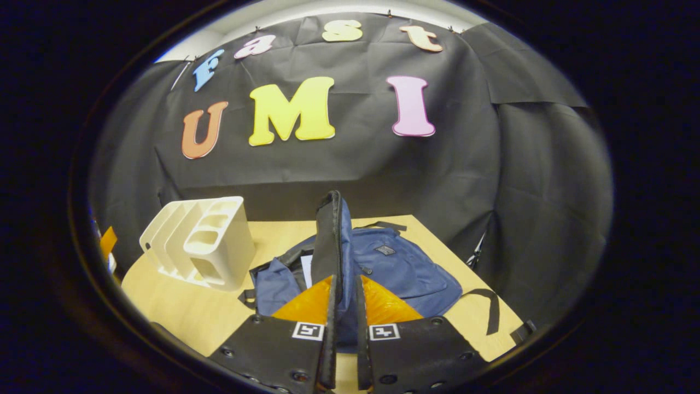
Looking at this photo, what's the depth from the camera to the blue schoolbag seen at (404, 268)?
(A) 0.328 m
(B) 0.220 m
A
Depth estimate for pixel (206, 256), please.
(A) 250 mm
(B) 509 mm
A
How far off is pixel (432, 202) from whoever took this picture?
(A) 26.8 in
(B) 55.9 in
A
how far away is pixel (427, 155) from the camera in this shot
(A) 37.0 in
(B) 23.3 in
B
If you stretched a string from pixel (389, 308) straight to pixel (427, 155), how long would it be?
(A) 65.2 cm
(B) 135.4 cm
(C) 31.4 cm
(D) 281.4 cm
A
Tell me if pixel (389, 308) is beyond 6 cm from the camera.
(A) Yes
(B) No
A
